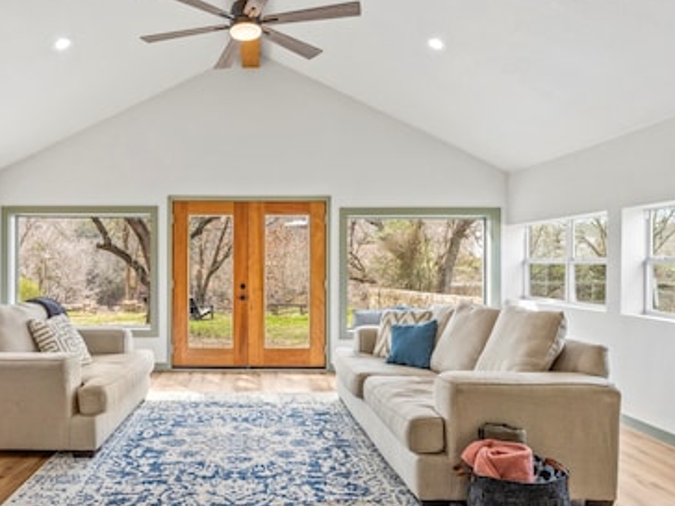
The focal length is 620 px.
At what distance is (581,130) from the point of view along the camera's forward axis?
5501 mm

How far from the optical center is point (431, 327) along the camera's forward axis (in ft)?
15.9

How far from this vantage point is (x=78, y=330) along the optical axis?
497cm

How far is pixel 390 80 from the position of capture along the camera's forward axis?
6122mm

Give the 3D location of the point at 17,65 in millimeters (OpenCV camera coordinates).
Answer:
(-2533, -1487, 4647)

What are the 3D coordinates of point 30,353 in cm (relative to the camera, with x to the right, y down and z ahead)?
(-205, 67, 390)

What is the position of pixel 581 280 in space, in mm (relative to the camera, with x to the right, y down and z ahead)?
(2241, 267, 6220)

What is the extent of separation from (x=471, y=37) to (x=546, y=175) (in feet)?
7.36

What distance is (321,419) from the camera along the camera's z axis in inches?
189

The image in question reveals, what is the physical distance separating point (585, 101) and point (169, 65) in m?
3.80

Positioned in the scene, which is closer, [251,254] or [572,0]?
[572,0]

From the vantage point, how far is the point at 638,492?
11.7ft

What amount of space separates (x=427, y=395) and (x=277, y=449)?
104 cm

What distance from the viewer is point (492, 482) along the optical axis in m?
2.79

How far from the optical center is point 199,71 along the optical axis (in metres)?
6.72

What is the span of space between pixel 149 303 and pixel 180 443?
3.24 m

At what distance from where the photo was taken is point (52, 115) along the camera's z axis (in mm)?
5957

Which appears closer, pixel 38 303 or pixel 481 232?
pixel 38 303

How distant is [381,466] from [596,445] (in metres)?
1.15

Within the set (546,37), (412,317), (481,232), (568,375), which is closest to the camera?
(568,375)

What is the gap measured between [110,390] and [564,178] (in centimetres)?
453

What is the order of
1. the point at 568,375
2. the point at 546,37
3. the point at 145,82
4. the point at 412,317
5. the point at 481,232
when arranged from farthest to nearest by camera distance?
the point at 481,232, the point at 145,82, the point at 412,317, the point at 546,37, the point at 568,375
